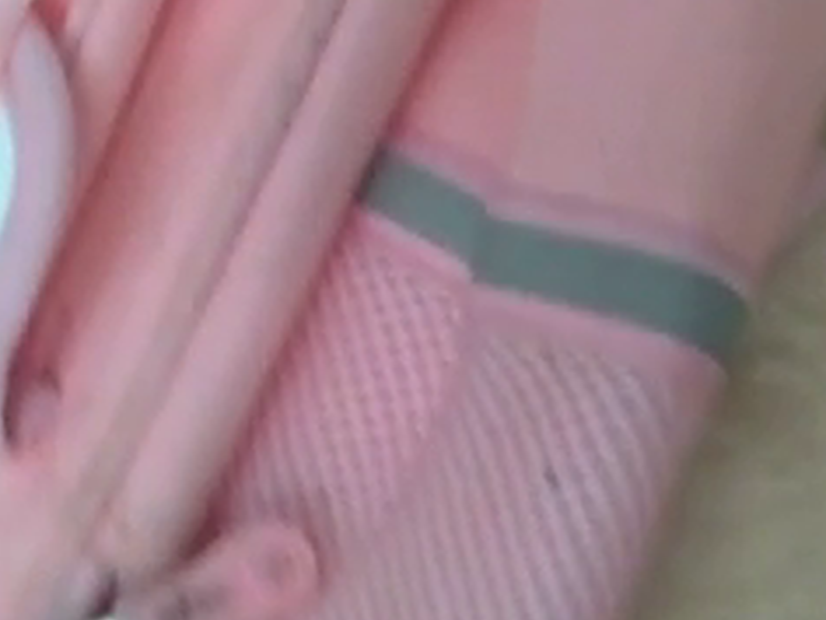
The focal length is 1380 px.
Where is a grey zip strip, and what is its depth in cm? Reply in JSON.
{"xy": [677, 299], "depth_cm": 17.8}
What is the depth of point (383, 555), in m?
0.189
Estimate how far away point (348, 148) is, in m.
0.199
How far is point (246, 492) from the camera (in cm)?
19.7
